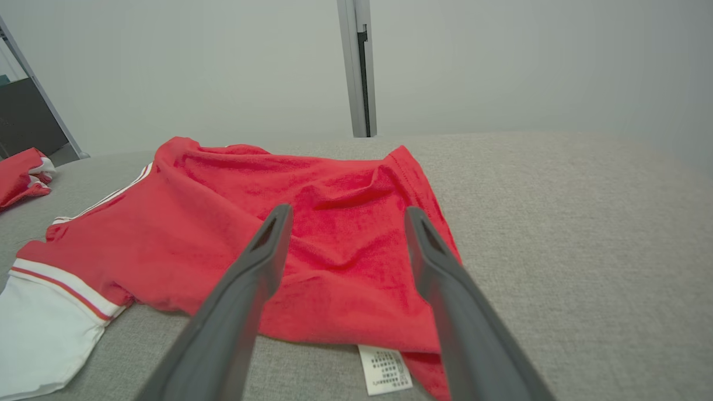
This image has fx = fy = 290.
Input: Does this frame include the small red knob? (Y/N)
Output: N
Input: Need depth of the white care label from the camera.
Output: Approximately 16.4 centimetres
Input: I need the actual distance from the point at <123, 111> to the point at <221, 43>, not the on-screen one.
Output: Approximately 42.6 centimetres
Input: Are the camera and the point at <312, 135> separated by more than 100 centimetres? (Y/N)
Output: N
Input: garment visible? (Y/N)
Output: Y
